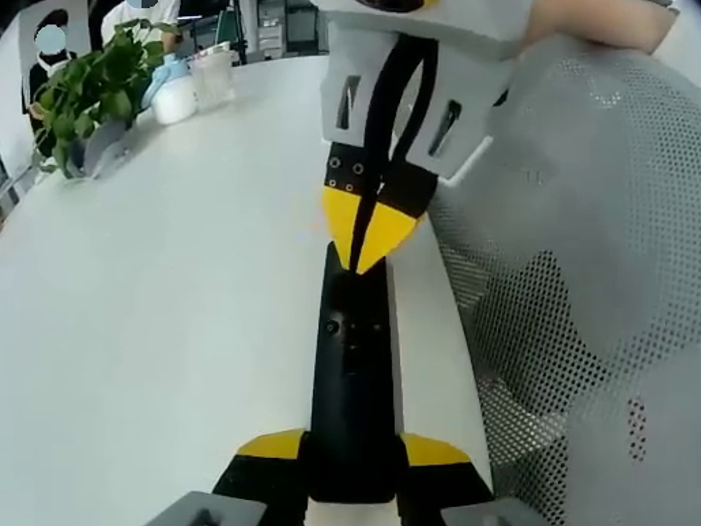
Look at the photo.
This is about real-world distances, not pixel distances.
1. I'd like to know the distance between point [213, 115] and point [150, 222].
34.0cm
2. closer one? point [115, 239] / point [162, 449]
point [162, 449]
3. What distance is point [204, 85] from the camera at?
41.9cm
